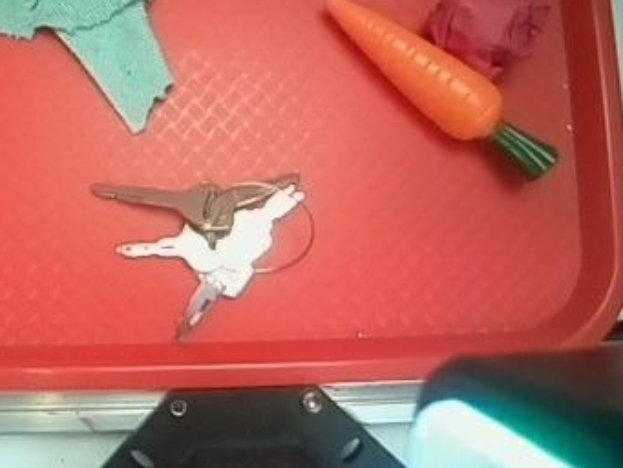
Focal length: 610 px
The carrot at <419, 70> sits 28.4 centimetres from the camera.
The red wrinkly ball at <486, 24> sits 27.8 centimetres from the camera.
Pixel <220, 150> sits 28.8 centimetres from the camera.
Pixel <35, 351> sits 26.4 centimetres from the camera.
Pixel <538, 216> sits 31.8 centimetres from the camera.
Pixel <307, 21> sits 29.9 centimetres from the camera.
